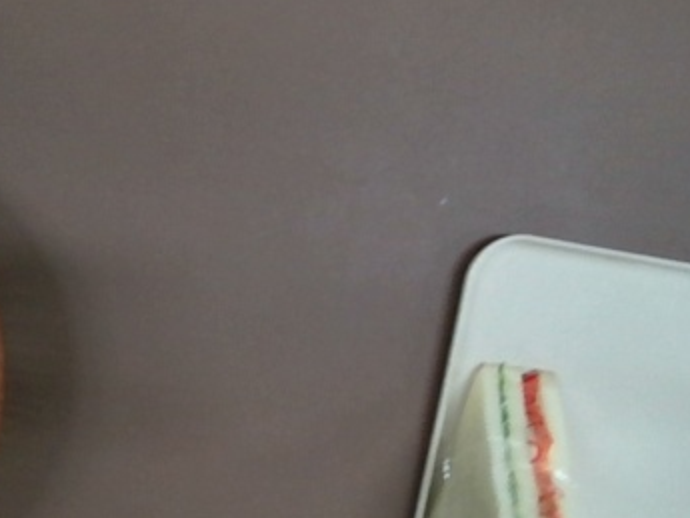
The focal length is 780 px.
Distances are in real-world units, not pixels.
Q: How far off is pixel (25, 389) from pixel (11, 247)? Don't use digits.
A: nine centimetres
Q: distance camera pixel (503, 217)
Don't use digits.
A: fifty centimetres
Q: Camera distance of pixel (81, 215)? Don't use digits.
A: forty-five centimetres
Q: Tell me the distance from the viewpoint to pixel (433, 333). Don't use digits.
A: fifty centimetres
